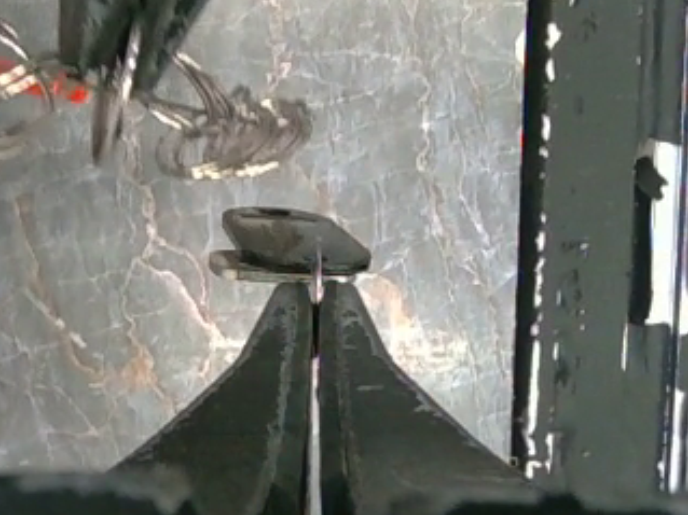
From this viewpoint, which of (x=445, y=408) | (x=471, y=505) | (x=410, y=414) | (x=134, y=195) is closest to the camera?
(x=471, y=505)

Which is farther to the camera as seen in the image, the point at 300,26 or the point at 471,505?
the point at 300,26

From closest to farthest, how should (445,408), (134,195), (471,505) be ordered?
(471,505) < (134,195) < (445,408)

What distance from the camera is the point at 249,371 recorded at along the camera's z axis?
10.7 cm

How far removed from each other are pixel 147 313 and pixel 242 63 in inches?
3.40

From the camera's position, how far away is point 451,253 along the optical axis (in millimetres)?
332

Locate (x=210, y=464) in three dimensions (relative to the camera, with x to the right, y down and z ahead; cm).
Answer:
(-1.1, 1.8, 8.1)

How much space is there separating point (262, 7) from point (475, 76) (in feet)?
0.26

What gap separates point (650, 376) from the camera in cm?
36.4

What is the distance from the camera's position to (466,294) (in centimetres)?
33.6

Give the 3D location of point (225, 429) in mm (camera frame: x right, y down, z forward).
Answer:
(-11, 16, 89)

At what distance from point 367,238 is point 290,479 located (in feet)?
0.80

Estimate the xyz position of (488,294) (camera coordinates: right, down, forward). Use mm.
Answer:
(52, 13, 339)

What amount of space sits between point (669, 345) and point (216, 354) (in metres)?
0.18

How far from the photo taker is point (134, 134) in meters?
0.29

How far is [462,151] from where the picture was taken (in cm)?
32.8

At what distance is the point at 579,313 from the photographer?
0.35 m

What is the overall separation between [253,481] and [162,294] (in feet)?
0.76

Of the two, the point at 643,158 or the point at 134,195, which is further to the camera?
the point at 643,158

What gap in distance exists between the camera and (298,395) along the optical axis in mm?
100

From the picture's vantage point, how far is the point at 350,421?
92 millimetres
